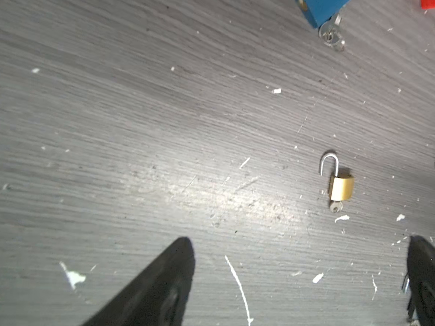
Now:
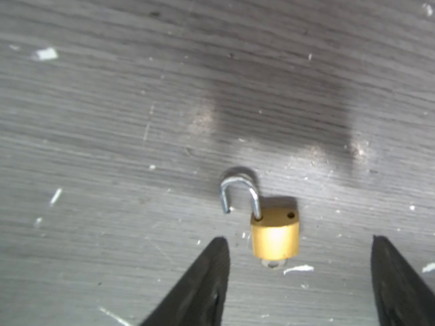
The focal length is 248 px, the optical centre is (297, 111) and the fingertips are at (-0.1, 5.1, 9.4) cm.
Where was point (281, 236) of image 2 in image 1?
[343, 184]
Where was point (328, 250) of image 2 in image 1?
[357, 204]
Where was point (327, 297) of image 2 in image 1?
[352, 242]
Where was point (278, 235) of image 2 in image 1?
[342, 184]
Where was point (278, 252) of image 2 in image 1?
[341, 195]
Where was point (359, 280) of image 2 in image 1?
[368, 227]
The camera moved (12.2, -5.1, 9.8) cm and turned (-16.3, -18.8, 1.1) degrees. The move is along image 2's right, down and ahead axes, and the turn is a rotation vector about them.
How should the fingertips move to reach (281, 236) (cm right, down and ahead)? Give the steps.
In image 1: (343, 184)
Lens distortion: small
Corrected for the turn = (343, 184) rotated by (16.3, 18.8, -1.1) degrees = (433, 113)
Disparity in x = 433 − 281 = 152 px
Pixels from centre = 433 − 297 = 136 px
Depth = (focal length × move right − pixels from centre × move ahead) / disparity = (248 × 12.2 − 136 × 9.8) / 152 = (3025.6 − 1332.8) / 152 = 1692.8 / 152 = 11.1 cm
Right of the camera ≈ -0.7 cm
Down from the camera ≈ 5.3 cm
From the fingertips = (right, down, depth) − fingertips = (-0.7, 5.3, 11.1) − (-0.1, 5.1, 9.4) = (-0.6, 0.2, 1.7) cm
Between the fingers? no
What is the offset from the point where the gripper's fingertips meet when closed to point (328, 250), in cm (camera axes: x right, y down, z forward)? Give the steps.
In image 1: (357, 204)
Lens distortion: small
Corrected for the turn = (357, 204) rotated by (16.3, 18.8, -1.1) degrees = (448, 134)
Disparity in x = 448 − 328 = 120 px
Pixels from centre = 448 − 297 = 151 px
Depth = (focal length × move right − pixels from centre × move ahead) / disparity = (248 × 12.2 − 151 × 9.8) / 120 = (3025.6 − 1479.8) / 120 = 1545.8 / 120 = 12.9 cm
Right of the camera ≈ 1.6 cm
Down from the camera ≈ 6.8 cm
From the fingertips = (right, down, depth) − fingertips = (1.6, 6.8, 12.9) − (-0.1, 5.1, 9.4) = (1.7, 1.7, 3.5) cm
Between the fingers? no
